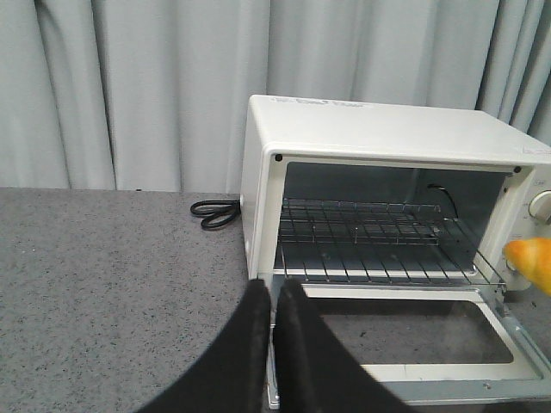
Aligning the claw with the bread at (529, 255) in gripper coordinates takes 251 mm right and 136 mm down.
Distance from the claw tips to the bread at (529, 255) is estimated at 391 mm.
